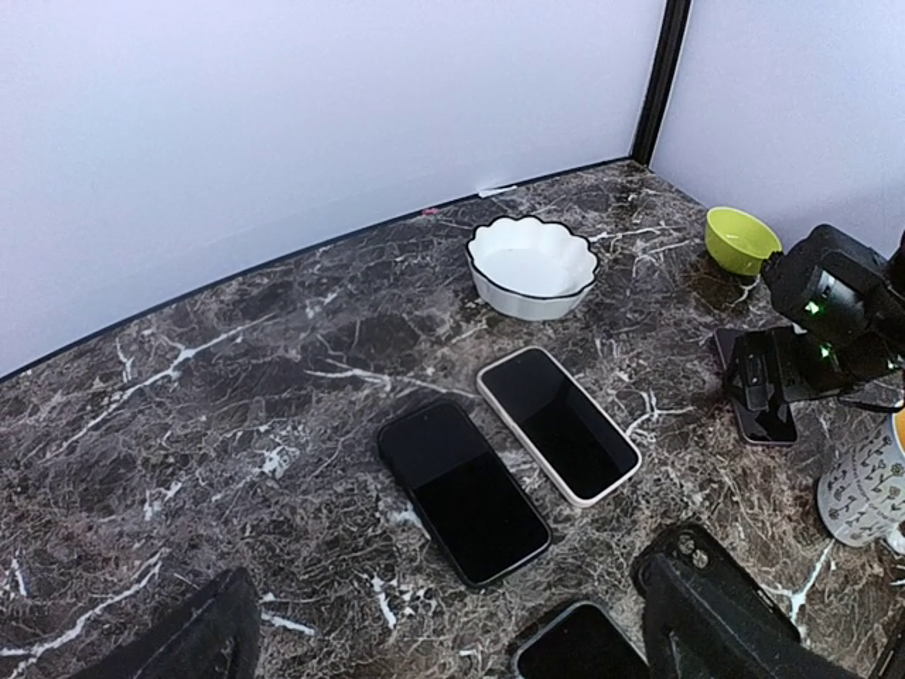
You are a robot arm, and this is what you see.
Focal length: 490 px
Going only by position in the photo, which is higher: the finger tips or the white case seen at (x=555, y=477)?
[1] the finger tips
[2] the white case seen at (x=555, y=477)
[2] the white case seen at (x=555, y=477)

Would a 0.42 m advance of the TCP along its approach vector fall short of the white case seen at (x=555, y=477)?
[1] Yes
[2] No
[2] No

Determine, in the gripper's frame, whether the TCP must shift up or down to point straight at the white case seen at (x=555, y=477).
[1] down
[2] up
[1] down

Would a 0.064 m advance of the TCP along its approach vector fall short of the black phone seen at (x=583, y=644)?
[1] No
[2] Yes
[2] Yes

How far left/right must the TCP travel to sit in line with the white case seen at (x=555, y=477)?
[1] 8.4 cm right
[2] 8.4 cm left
[1] 8.4 cm right

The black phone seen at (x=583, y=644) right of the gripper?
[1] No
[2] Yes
[2] Yes

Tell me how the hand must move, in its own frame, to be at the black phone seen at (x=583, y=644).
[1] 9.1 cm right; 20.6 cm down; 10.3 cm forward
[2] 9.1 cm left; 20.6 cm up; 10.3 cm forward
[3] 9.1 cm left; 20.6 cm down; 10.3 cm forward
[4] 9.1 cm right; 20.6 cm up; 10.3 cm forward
[1] 9.1 cm right; 20.6 cm down; 10.3 cm forward

